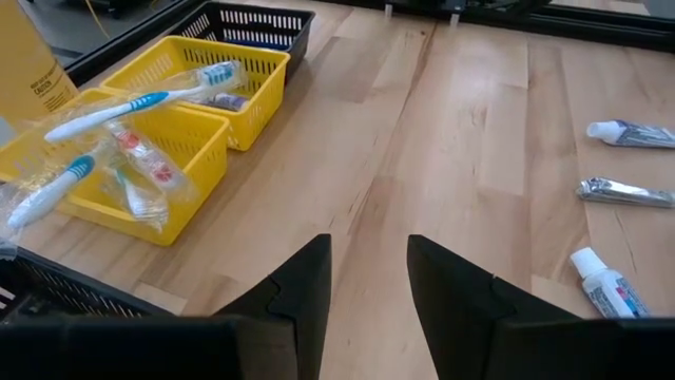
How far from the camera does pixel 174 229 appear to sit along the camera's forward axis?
26.7 cm

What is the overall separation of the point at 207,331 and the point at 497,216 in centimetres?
29.8

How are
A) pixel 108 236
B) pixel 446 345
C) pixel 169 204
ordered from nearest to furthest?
pixel 446 345 → pixel 169 204 → pixel 108 236

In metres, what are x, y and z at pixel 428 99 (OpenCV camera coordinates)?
(0.105, -0.111, 0.405)

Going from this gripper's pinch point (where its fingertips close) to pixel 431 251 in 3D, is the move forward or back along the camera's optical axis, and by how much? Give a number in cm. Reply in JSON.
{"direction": "back", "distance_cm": 1.9}

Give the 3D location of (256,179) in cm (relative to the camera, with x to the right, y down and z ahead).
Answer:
(-7.8, -1.2, 31.8)

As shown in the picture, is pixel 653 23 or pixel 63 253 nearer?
pixel 63 253

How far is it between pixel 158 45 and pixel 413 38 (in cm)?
34.5

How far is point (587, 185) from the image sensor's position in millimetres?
302

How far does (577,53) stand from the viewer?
0.486 metres

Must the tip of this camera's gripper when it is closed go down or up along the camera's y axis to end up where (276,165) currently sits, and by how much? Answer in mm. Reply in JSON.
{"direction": "up", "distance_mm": 46}

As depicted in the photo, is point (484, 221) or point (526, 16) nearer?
point (484, 221)

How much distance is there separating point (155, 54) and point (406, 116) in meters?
0.285

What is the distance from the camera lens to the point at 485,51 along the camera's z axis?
1.591 ft

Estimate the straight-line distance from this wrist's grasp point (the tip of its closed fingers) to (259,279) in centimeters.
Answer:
16.6

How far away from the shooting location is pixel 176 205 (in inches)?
10.03

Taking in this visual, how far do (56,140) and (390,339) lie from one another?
29.2cm

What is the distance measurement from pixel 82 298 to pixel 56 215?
0.410 ft

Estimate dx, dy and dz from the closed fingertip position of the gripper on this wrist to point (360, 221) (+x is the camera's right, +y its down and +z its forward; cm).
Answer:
(0.7, 0.5, 17.9)

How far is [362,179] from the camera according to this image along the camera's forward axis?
31.9 cm

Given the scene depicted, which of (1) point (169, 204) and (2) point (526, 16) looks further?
(2) point (526, 16)

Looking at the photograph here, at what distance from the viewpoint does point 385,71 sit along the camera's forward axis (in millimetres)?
446

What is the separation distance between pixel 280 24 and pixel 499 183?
0.345 meters

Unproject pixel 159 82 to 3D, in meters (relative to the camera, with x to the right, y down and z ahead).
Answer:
(-0.203, -0.124, 0.381)

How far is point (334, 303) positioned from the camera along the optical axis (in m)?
0.241

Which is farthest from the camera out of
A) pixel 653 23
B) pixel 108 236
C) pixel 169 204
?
pixel 653 23

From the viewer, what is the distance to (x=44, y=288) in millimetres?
224
